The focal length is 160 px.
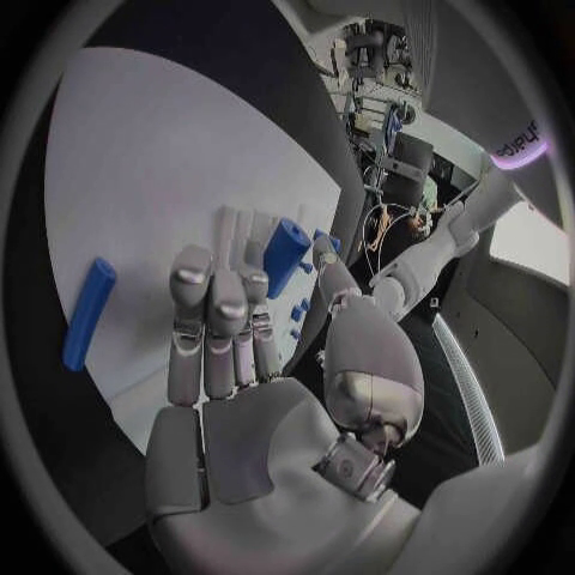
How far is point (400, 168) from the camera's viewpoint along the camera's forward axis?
857 millimetres

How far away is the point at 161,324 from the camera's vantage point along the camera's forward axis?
0.10 m

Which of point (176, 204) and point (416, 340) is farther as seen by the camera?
point (416, 340)

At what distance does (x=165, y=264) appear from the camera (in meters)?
0.09

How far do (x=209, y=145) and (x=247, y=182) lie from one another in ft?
0.14

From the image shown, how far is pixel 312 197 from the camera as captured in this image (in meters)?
0.21

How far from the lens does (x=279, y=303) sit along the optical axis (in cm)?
24.5

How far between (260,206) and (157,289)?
0.10 meters

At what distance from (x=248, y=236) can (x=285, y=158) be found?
7.5 cm

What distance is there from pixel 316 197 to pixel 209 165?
175mm

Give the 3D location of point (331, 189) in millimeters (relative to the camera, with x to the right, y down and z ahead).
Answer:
(85, -138, 261)

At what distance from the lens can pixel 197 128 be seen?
71 millimetres

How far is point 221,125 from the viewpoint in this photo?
0.08m

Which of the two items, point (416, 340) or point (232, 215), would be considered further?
point (416, 340)

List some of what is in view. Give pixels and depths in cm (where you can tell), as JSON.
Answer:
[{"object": "blue peg", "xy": [286, 254], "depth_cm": 14.9}, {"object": "blue rod", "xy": [89, 314]}]

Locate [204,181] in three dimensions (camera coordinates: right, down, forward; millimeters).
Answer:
(-52, -56, 90)

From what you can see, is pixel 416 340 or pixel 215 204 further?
pixel 416 340

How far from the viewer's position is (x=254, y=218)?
14.0 centimetres
